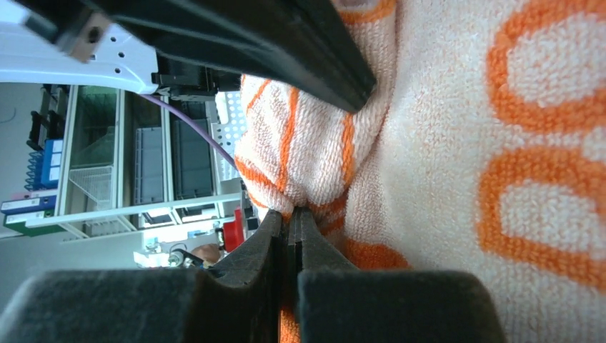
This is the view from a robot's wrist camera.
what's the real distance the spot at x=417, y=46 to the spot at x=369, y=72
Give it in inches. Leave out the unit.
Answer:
0.6
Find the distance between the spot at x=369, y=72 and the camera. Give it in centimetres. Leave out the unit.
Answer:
10.1
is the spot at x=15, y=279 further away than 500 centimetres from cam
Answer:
No
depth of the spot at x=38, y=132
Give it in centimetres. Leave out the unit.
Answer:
219.5
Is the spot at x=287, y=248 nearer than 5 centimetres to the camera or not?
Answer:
No
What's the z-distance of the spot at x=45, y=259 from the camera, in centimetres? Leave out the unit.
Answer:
227.5
